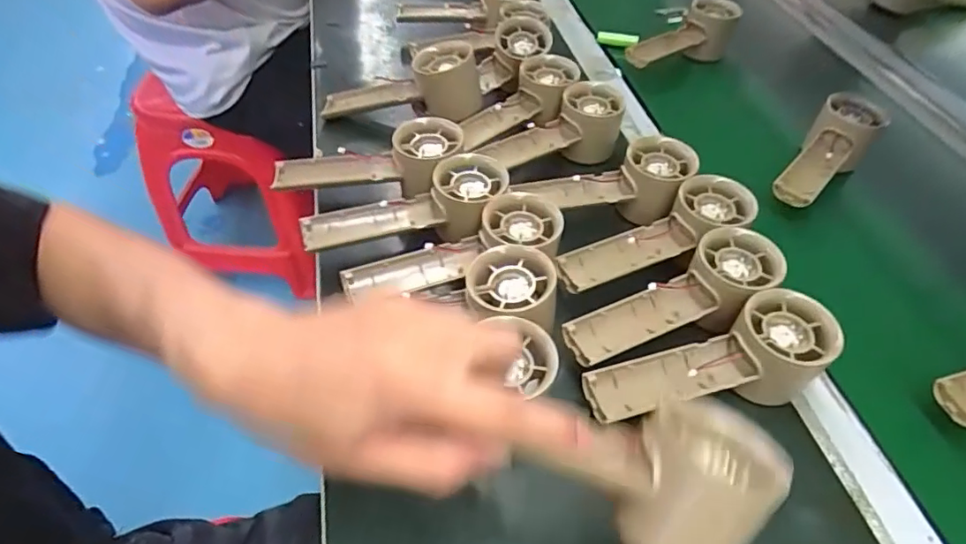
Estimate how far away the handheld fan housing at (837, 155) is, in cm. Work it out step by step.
Opposite edges: (864, 97), (794, 207)
Actual size: about 12.0 cm
Size in pixels = sqrt((864 - 794)^2 + (207 - 97)^2) = 130 px
Focal length: about 550 px
Distance = focal length * actual size / size in pixels = 550 * 12.0 / 130 = 50.8 cm
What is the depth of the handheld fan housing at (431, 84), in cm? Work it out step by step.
Opposite edges: (325, 97), (482, 98)
Actual size: about 15.1 cm
Size in pixels = sqrt((482 - 325)^2 + (98 - 97)^2) = 157 px
Distance = focal length * actual size / size in pixels = 550 * 15.1 / 157 = 52.9 cm
